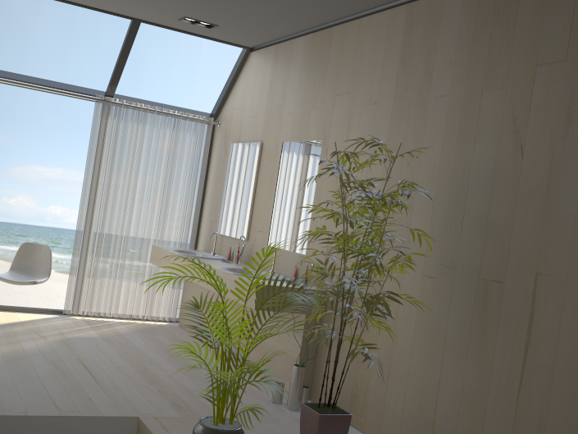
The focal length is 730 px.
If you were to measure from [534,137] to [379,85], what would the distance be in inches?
57.7

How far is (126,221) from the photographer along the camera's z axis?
6.97 metres

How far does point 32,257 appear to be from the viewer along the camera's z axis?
6.37 m

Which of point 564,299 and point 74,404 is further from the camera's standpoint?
point 74,404

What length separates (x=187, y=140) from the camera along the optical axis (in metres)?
7.17

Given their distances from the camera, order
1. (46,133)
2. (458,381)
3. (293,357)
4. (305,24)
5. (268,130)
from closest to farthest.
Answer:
(458,381) < (293,357) < (305,24) < (268,130) < (46,133)

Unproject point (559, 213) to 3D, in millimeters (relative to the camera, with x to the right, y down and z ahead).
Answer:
(1250, -16, 3405)

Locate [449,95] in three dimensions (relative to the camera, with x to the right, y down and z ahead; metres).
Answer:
(0.92, -0.70, 4.20)

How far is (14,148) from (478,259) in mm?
14286

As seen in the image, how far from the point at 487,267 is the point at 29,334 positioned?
3761 mm

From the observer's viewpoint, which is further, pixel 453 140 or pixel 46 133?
pixel 46 133

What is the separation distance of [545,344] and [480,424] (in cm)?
58

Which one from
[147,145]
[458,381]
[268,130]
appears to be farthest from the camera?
[147,145]

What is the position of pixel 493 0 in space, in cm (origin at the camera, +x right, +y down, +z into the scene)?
(111, -118, 398)

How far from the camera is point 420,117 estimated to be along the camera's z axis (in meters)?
4.41

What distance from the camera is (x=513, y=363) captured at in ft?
11.6

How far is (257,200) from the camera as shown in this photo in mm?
6263

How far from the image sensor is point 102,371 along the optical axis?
5.00 metres

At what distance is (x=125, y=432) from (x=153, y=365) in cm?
132

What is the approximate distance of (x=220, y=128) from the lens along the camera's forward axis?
725 centimetres

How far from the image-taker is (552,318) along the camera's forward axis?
3.37 metres

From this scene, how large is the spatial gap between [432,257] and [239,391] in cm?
175

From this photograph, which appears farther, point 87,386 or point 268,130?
point 268,130
